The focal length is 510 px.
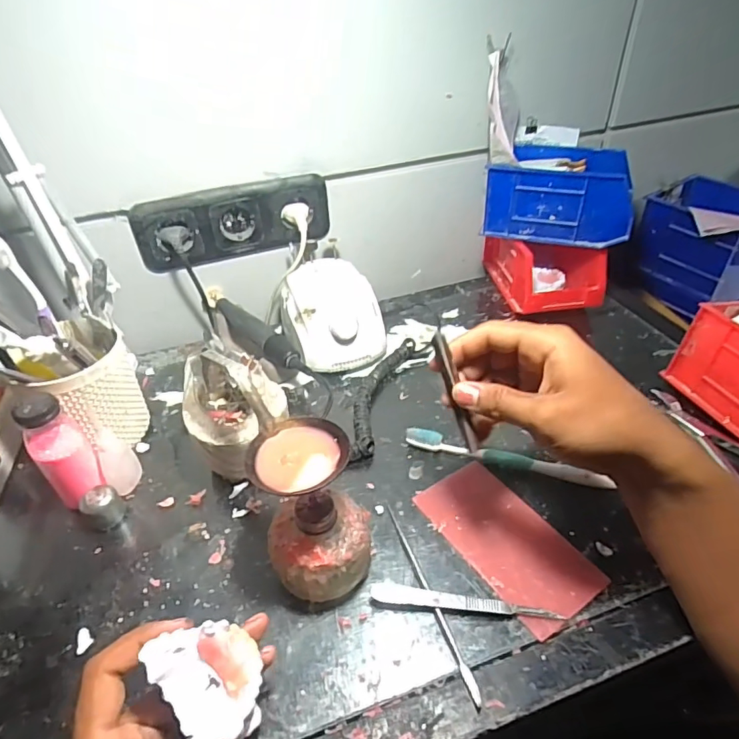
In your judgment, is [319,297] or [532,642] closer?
[532,642]

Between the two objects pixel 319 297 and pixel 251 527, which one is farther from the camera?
pixel 319 297

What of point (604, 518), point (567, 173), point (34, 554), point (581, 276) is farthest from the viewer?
point (581, 276)

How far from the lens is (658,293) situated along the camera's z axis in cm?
78.1

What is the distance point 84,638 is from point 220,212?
425mm

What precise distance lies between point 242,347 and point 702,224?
2.047ft

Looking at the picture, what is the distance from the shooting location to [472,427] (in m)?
0.36

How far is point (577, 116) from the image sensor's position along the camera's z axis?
0.70 metres

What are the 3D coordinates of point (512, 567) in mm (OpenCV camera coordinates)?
(108, 150, 384)

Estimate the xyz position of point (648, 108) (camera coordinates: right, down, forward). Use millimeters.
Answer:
(510, -479, 929)

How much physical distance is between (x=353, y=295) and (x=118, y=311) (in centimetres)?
27.7

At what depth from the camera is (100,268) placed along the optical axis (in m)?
0.47

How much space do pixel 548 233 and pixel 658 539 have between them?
1.270 ft

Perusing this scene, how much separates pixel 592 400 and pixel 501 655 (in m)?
0.18

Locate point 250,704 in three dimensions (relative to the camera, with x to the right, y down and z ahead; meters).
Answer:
(-0.060, 0.169, 0.256)

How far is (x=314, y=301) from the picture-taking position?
1.838 ft

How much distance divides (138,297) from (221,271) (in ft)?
0.58

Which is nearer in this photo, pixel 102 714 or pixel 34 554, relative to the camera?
pixel 102 714

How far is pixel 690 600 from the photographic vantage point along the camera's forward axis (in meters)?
0.33

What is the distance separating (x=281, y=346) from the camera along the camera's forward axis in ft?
1.79

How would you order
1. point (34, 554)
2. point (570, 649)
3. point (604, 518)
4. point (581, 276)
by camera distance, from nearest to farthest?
point (570, 649), point (604, 518), point (34, 554), point (581, 276)

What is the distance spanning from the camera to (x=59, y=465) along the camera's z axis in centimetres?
41.1

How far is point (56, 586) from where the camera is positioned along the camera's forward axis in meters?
0.39
